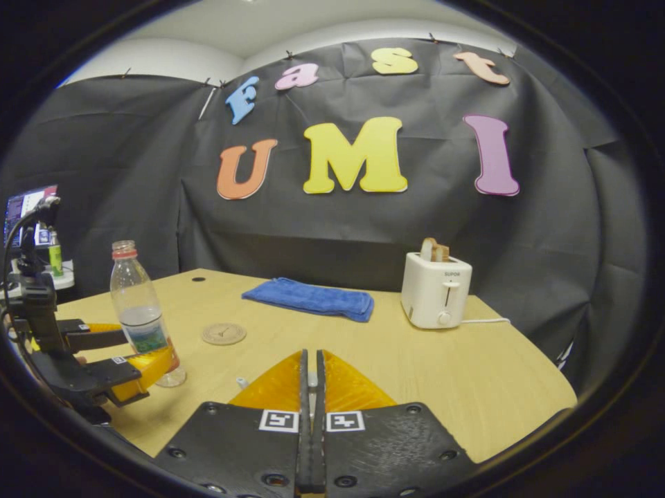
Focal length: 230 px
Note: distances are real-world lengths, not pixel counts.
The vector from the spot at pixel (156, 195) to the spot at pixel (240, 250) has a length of 26.1 inches.
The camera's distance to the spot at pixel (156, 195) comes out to 34.8 inches.
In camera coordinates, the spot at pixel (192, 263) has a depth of 38.5 inches.
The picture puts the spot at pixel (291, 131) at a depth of 30.7 inches.
